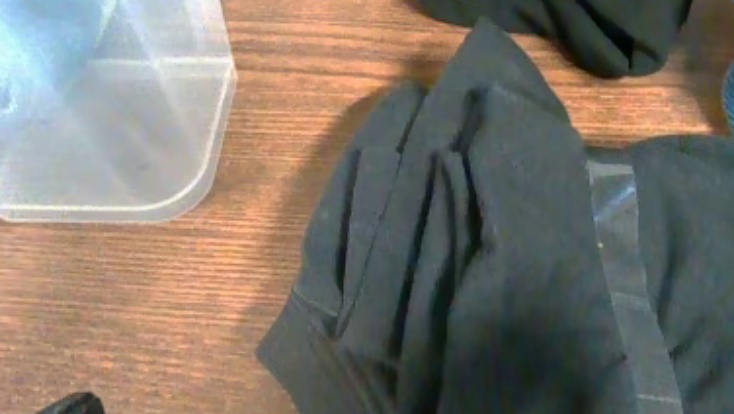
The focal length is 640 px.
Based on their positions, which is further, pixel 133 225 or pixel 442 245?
pixel 133 225

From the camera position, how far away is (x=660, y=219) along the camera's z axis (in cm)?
17.5

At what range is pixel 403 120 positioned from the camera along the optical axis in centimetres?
19.5

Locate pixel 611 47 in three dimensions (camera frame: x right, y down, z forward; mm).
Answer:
(93, -60, 233)

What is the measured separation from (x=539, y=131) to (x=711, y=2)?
0.469 ft

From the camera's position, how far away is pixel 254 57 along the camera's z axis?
26.6 centimetres

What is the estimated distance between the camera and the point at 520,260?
0.159 m

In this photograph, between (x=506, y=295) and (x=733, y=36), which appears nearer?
(x=506, y=295)

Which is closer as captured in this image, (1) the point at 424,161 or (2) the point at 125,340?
(1) the point at 424,161

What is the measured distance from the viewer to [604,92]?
0.790ft

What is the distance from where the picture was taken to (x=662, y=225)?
17.4 cm

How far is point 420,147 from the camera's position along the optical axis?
0.605 ft

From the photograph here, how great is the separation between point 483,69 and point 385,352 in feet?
0.310

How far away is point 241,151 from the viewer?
0.242 meters

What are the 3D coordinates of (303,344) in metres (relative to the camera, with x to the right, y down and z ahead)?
(-0.017, 0.037, 0.173)

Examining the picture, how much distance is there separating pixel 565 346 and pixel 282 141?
0.136m

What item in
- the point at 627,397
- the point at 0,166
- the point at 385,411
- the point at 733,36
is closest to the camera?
the point at 627,397

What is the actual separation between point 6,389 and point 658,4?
0.257 m

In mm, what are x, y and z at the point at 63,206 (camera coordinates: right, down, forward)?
(-103, 0, 222)

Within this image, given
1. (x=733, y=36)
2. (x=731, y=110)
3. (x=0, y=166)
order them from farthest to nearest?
(x=733, y=36) > (x=731, y=110) > (x=0, y=166)

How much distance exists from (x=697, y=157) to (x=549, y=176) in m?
0.051

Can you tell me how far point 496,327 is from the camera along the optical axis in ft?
0.501

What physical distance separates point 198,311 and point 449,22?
0.154 meters
